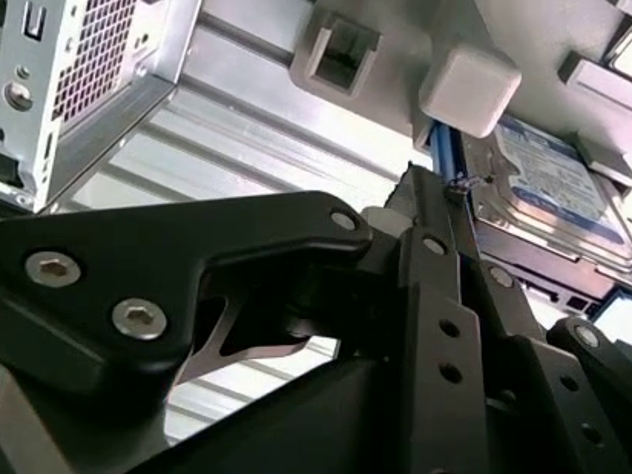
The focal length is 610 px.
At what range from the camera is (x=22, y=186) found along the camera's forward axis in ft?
0.748

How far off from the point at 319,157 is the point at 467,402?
1.051 feet

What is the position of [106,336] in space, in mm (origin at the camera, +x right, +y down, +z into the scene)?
(-24, 11, 72)

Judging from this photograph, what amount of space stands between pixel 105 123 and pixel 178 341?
248 mm

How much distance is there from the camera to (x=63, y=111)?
0.260 m

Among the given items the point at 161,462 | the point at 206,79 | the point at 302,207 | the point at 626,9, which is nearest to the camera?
the point at 161,462

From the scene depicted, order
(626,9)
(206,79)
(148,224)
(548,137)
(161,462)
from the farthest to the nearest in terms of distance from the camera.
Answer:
(206,79)
(548,137)
(626,9)
(148,224)
(161,462)

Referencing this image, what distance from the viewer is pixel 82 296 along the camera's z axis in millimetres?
76

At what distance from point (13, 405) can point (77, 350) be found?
0.046 ft

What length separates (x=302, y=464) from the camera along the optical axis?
2.71 inches

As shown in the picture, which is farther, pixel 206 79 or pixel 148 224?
pixel 206 79

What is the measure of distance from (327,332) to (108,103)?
0.788ft

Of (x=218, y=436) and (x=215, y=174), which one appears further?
(x=215, y=174)

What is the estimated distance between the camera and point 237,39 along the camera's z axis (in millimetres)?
358

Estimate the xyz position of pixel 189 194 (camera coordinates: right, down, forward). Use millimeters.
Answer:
(-83, -29, 415)

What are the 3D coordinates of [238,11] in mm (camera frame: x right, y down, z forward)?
(-43, -127, 349)

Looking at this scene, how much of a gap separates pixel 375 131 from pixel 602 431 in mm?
308

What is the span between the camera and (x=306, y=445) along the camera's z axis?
0.072m

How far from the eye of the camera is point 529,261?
0.230 metres

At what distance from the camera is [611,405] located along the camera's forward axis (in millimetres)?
101

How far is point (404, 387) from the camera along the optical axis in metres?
0.077

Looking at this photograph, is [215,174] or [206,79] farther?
[215,174]
